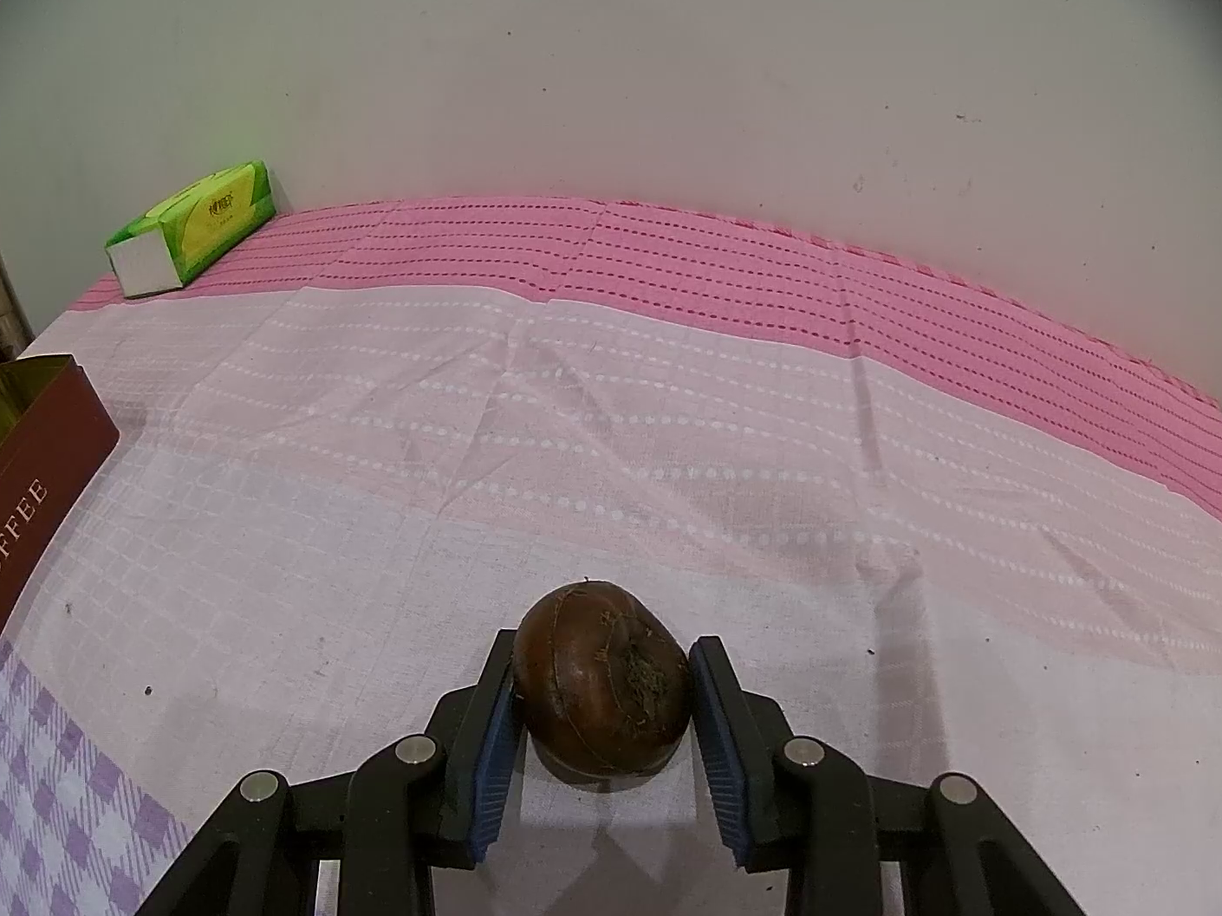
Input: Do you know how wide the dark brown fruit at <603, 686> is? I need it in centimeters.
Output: 3.4
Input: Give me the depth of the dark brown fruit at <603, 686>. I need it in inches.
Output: 3.7
